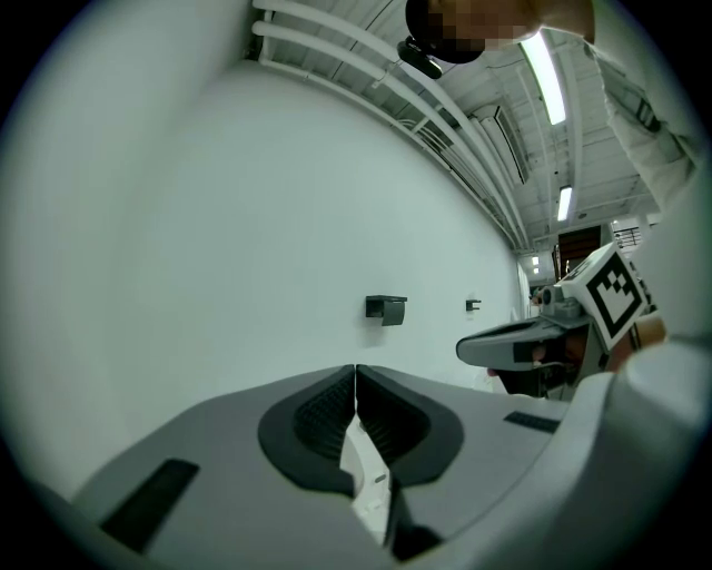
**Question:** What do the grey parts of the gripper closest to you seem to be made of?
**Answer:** They seem to be made of plastic.

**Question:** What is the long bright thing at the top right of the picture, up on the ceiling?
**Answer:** A ceiling light.

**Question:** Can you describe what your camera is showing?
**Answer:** A fisheye view shows gripper jaws in front of a plain pale wall with small dark fixtures on it, pipes and lights overhead, and a person at the right near another gripper-like device with a black-and-white marker.

**Question:** How far away from the viewer does the white wall at 223,223 sit? Answer in a sentence.
**Answer:** The camera is separated from the white wall at 223,223 by 484mm.

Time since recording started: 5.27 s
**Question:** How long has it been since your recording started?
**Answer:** It has been 5.27 seconds since the recording started.

